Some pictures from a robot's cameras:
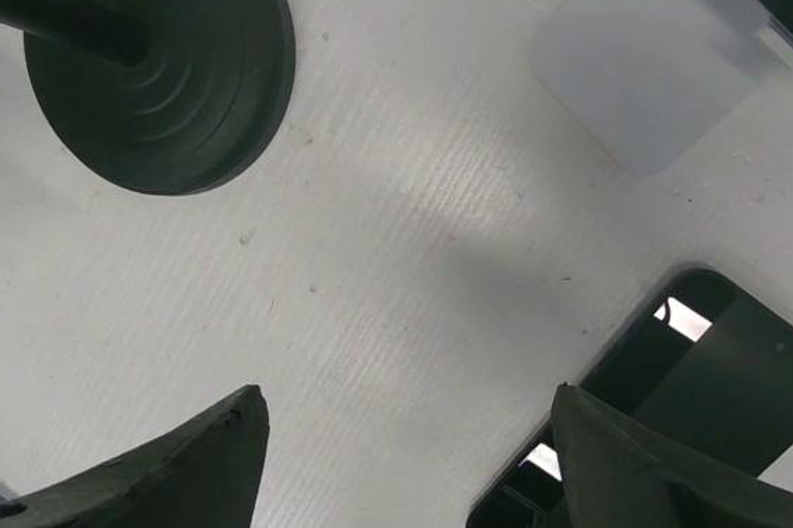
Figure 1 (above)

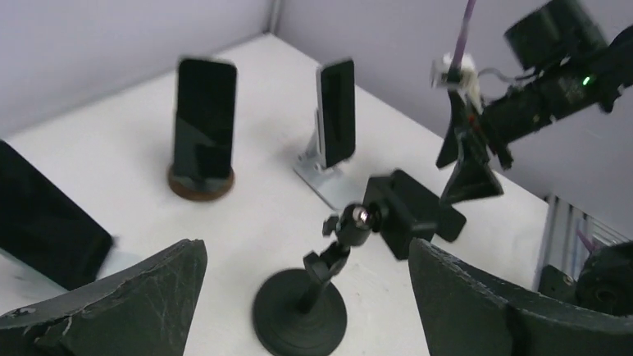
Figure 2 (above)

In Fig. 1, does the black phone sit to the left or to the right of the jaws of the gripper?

right

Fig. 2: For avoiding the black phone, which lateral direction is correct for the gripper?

right

